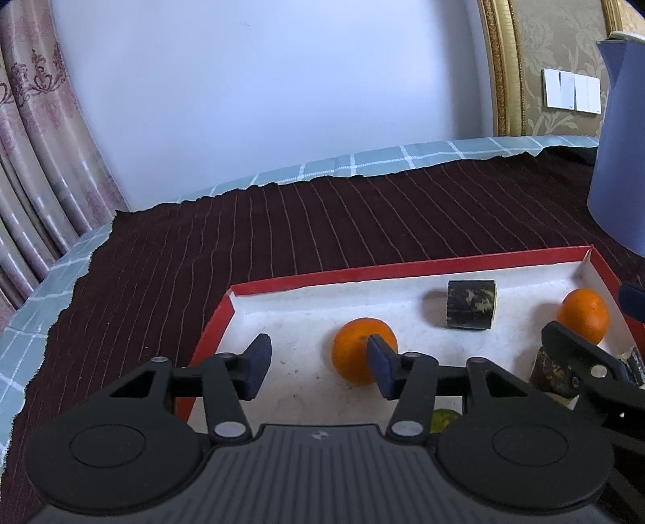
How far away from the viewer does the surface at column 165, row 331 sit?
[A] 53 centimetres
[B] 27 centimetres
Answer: B
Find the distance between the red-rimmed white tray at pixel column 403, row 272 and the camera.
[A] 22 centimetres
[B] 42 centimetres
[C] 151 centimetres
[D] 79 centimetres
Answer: A
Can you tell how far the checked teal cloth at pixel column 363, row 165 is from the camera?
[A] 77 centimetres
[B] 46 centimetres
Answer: B
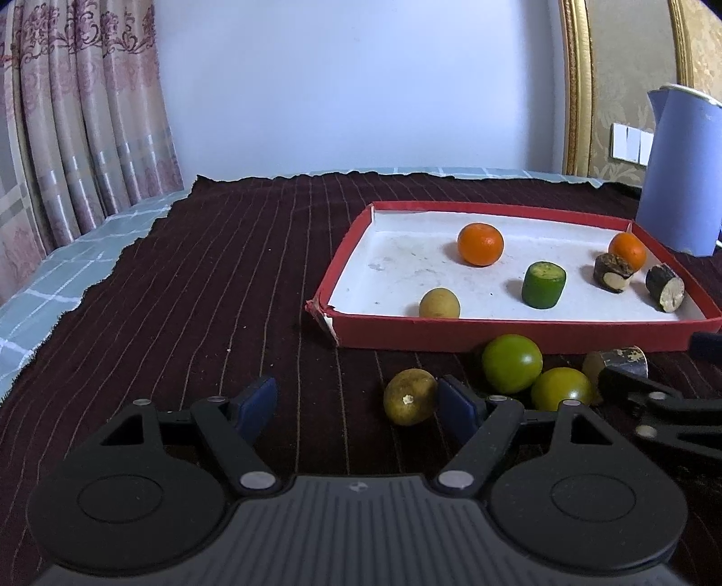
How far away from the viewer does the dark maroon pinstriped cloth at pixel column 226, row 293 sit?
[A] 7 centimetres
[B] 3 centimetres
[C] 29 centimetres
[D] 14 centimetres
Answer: C
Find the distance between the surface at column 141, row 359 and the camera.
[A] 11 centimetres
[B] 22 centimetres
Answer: B
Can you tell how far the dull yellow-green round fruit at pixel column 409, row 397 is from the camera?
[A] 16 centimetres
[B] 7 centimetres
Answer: A
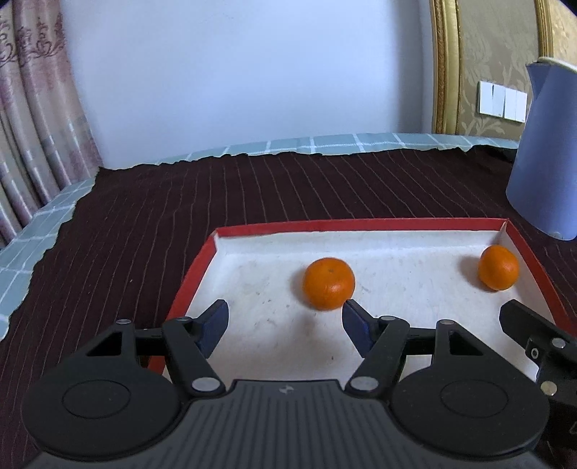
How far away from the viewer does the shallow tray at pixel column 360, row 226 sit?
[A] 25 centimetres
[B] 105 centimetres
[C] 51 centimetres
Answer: A
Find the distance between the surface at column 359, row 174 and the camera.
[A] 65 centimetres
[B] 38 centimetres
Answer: B
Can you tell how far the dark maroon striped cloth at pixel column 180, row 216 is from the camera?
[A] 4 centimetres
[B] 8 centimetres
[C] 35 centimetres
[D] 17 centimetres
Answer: C
